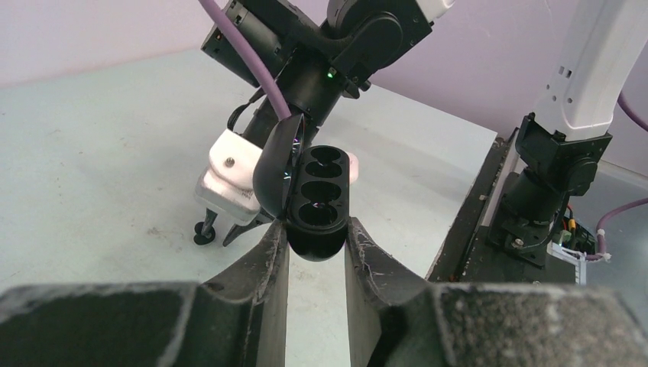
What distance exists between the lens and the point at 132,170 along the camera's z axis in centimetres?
42.8

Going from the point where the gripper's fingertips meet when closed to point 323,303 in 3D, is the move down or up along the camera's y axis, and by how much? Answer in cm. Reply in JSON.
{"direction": "down", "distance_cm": 9.9}

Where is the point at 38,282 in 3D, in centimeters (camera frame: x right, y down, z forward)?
(-25.9, 8.8, 29.3)

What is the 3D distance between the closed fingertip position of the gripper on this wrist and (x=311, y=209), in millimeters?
24

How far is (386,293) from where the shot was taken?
0.068m

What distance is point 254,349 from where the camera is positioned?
6.1cm

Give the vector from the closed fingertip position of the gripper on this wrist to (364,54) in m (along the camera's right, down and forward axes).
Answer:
(0.032, -0.116, 0.100)

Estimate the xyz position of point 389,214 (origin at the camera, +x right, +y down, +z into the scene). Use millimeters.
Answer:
(84, 40, 437)

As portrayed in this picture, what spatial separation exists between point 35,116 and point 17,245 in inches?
10.57

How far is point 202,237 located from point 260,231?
65 mm

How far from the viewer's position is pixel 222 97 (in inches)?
24.56

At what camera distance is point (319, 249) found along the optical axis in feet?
0.399

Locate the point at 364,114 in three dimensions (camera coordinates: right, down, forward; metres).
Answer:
(0.075, -0.140, 0.658)

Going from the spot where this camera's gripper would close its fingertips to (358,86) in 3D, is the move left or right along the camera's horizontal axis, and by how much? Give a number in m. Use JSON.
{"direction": "right", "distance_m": 0.029}

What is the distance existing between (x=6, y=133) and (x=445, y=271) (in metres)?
0.607

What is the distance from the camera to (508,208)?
1.485ft

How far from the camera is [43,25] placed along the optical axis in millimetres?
547

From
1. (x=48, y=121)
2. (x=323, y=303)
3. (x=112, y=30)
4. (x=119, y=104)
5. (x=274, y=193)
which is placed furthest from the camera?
(x=112, y=30)

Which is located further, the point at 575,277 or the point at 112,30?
the point at 112,30

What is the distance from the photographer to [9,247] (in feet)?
1.034

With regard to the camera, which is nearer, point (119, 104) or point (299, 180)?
point (299, 180)

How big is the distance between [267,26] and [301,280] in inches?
9.30

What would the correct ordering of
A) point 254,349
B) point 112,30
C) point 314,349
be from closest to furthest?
1. point 254,349
2. point 314,349
3. point 112,30

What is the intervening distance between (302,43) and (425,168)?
1.132 feet

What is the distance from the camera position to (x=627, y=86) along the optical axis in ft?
1.900

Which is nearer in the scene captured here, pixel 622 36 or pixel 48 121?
pixel 622 36

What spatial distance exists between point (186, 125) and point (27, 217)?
24.3cm
